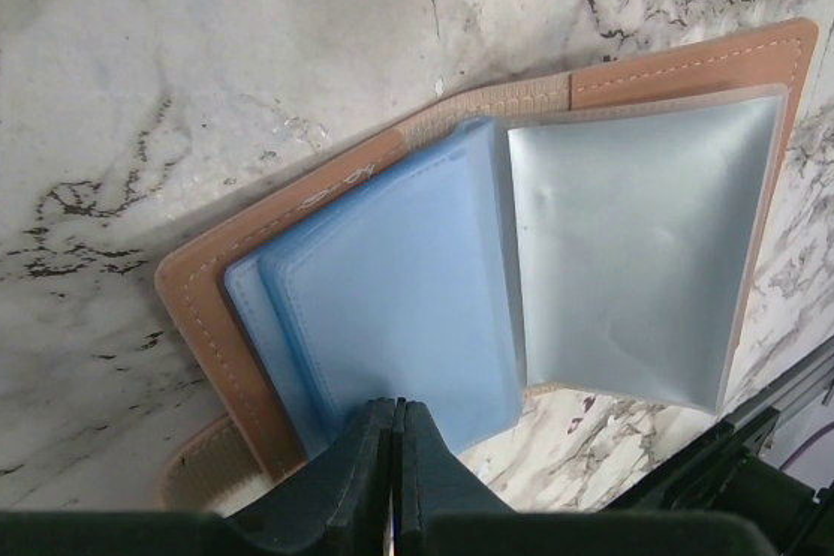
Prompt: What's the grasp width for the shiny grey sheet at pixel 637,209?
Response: I'd estimate 2.1 inches.

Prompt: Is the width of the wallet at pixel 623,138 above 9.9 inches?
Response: No

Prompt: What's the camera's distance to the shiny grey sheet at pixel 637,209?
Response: 5.4 inches.

